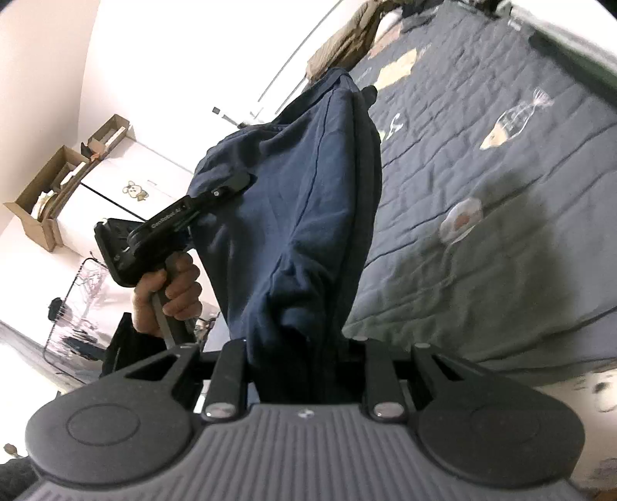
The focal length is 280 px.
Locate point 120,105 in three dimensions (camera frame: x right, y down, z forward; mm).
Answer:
(-1795, -1487, 2057)

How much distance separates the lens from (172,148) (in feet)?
8.088

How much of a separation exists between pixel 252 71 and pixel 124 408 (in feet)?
7.250

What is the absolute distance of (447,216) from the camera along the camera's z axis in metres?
0.332

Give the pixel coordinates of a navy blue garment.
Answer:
(304, 216)

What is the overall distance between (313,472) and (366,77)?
1.240m

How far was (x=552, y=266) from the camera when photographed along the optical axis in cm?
18.0

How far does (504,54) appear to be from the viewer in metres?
0.316

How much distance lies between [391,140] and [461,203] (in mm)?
298

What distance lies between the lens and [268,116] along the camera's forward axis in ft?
6.639

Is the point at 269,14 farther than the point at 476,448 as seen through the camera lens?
Yes

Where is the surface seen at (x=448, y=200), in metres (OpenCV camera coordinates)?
(0.189, -0.077, 0.342)

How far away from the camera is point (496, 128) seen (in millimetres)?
300

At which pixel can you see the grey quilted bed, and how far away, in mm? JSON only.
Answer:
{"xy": [482, 185], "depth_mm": 294}

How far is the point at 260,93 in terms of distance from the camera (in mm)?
1881

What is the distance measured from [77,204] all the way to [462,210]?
2662 mm

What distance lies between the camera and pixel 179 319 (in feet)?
0.939

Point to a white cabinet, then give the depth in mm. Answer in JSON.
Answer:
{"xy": [115, 192], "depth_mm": 2098}

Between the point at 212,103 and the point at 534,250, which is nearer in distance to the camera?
the point at 534,250

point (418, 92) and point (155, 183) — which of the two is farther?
point (155, 183)
